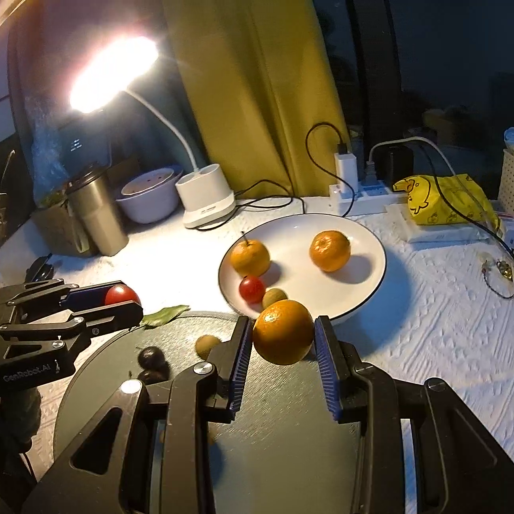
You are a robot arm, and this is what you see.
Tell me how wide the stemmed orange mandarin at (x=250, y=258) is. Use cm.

I'd put it at 4.2 centimetres.

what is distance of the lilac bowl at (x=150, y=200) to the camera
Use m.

Estimated at 0.392 metres.

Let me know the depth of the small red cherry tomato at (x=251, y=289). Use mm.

Looks like 233 millimetres.

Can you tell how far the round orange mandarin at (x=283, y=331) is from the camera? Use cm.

The round orange mandarin at (x=283, y=331) sits about 11.6 centimetres away.

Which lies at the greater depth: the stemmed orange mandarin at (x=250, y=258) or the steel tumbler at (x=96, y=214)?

the steel tumbler

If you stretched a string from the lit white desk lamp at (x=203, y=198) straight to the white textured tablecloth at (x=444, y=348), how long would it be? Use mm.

Around 425 millimetres.

